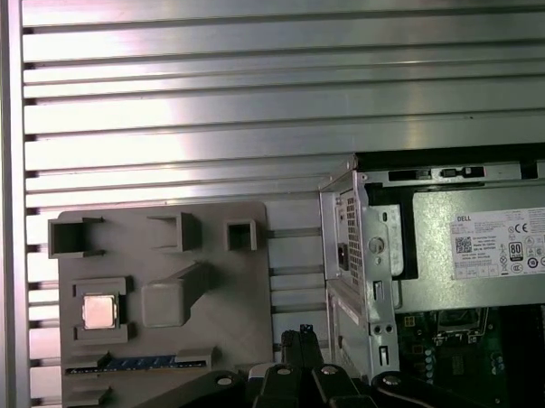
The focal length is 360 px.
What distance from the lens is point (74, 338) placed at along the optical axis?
14.09 inches

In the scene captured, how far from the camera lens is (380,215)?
21.4 cm

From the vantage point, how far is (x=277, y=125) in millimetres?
392

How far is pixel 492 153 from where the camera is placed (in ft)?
0.71

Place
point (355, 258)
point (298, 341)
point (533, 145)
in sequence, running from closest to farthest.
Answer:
point (298, 341)
point (533, 145)
point (355, 258)

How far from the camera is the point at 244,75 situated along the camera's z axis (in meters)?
0.40

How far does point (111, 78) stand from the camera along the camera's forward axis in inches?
15.52

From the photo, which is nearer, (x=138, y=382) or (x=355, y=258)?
(x=355, y=258)

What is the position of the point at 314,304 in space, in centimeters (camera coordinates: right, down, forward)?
(4.4, 10.7, 37.9)

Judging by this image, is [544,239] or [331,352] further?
[331,352]

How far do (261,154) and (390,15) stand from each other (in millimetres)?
216

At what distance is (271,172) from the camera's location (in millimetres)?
388

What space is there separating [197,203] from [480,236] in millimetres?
265

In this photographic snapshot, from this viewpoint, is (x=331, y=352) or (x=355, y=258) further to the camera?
(x=331, y=352)

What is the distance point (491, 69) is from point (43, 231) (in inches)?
20.70

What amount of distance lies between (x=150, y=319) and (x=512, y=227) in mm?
242

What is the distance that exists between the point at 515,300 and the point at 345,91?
264 millimetres

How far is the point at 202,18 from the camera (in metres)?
0.40

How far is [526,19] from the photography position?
15.74 inches

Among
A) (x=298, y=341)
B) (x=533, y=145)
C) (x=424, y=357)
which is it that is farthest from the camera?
(x=424, y=357)

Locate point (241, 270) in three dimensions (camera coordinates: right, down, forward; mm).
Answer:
(-32, 70, 376)

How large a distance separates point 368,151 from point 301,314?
191 mm

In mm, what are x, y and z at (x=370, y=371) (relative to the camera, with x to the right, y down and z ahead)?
(58, 99, 208)
